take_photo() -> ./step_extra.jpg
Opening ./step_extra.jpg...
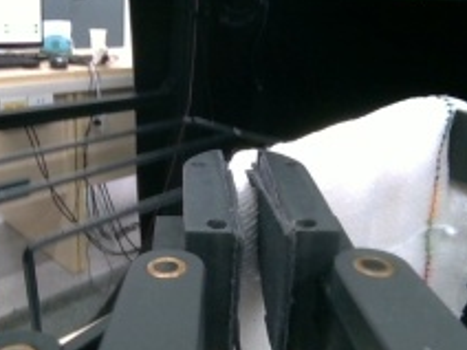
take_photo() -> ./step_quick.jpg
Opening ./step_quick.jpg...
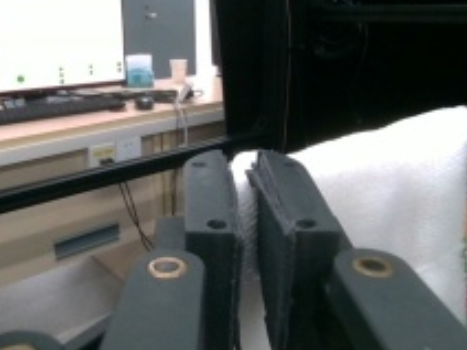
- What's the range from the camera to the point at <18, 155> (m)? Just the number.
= 1.17
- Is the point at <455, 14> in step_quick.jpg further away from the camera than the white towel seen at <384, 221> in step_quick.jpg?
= yes
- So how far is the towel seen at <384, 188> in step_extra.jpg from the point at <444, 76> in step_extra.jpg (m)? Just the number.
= 1.05
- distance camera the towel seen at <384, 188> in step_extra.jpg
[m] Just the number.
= 0.16
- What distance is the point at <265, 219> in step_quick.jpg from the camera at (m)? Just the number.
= 0.09
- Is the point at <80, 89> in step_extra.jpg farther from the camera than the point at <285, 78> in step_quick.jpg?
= yes
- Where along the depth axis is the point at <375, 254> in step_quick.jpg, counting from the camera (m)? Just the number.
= 0.08
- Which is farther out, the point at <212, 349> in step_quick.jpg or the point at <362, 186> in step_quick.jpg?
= point at <362, 186> in step_quick.jpg
